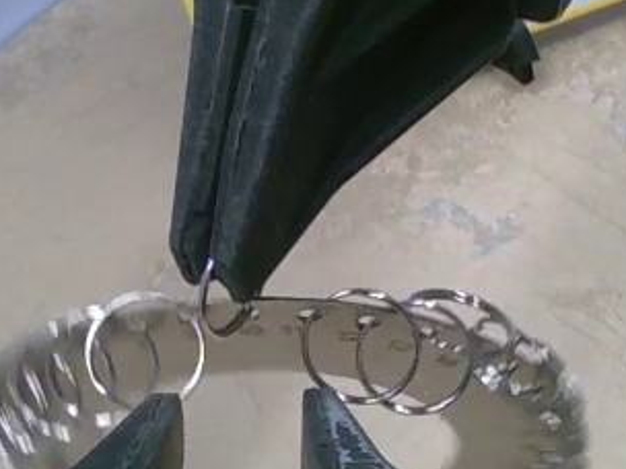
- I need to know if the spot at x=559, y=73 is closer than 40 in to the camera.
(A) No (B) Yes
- (B) Yes
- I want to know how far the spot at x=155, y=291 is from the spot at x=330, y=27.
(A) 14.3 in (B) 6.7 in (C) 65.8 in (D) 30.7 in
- (A) 14.3 in
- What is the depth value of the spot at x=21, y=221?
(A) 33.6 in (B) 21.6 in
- (B) 21.6 in
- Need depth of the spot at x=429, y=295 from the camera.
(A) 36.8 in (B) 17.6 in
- (B) 17.6 in
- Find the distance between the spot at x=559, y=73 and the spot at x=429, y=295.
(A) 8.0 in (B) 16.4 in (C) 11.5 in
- (A) 8.0 in
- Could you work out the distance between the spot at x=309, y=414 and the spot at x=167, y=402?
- 0.9 in
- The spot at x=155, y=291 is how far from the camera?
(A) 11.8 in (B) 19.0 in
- (B) 19.0 in
